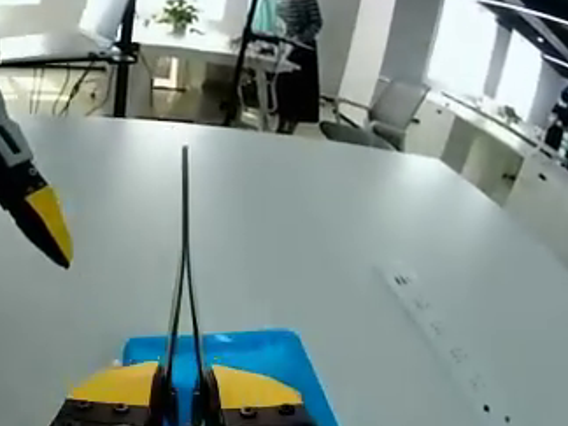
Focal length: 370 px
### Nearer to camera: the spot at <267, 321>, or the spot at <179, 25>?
spot at <267, 321>

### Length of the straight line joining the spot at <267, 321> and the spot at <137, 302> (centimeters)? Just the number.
11.9

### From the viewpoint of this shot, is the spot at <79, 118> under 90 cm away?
yep

